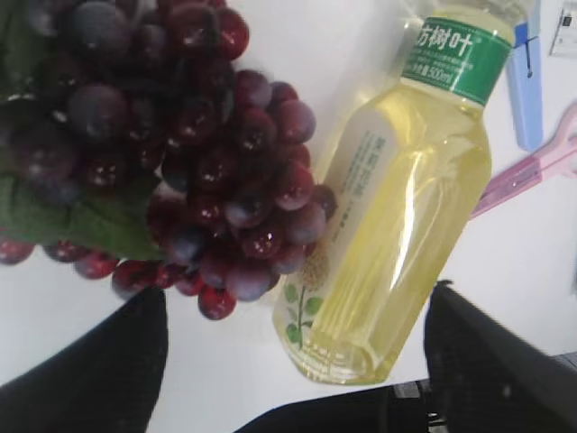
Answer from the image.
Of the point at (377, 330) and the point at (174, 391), the point at (377, 330) is higher.
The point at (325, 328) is 54 millimetres above the work surface.
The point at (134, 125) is 60 millimetres above the work surface.
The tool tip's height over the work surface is 119 millimetres.
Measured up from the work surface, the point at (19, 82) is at 44 millimetres.
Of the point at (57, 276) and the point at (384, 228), the point at (57, 276) is lower.
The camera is 210 millimetres above the work surface.
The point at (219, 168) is 55 millimetres above the work surface.
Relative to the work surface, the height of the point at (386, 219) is 57 millimetres.
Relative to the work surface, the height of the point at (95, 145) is 64 millimetres.
